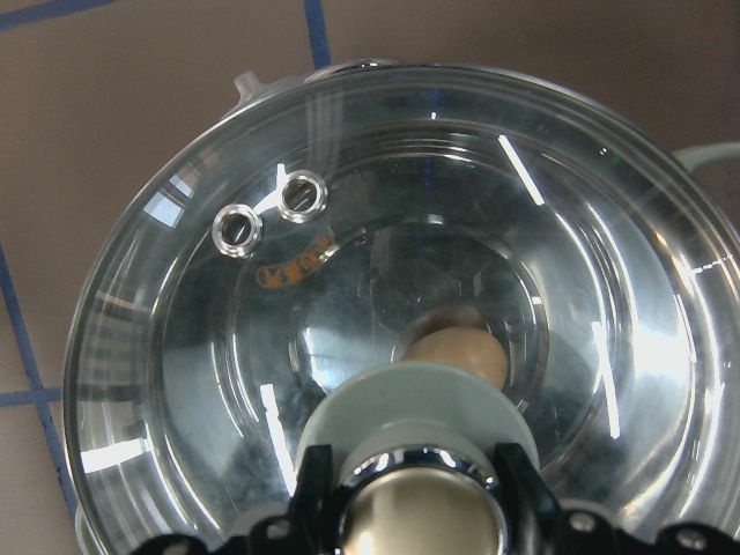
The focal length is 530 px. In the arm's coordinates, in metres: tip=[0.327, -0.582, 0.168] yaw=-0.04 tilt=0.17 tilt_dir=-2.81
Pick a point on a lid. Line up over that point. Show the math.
Lid: at (607, 338)
Going straight down, the gripper lands at: (413, 474)
Error right in the picture ≈ 0.076 m
Error up in the picture ≈ 0.020 m
Picture right, in the arm's axes = (cos(yaw), sin(yaw)) = (cos(-0.04), sin(-0.04)) = (0.999, -0.040)
Picture up, in the arm's axes = (-sin(yaw), cos(yaw)) = (0.040, 0.999)
Move = error right × picture right + error up × picture up = 0.076 × (0.999, -0.040) + 0.020 × (0.040, 0.999) = (0.077, 0.017) m
Goal = tip + move = (0.327, -0.582) + (0.077, 0.017) = (0.404, -0.565) m
Length of the move = √(0.077² + 0.017²) = 0.079 m
Lined up before moving (within 0.02 m)? 0.079 ≥ 0.02, so no
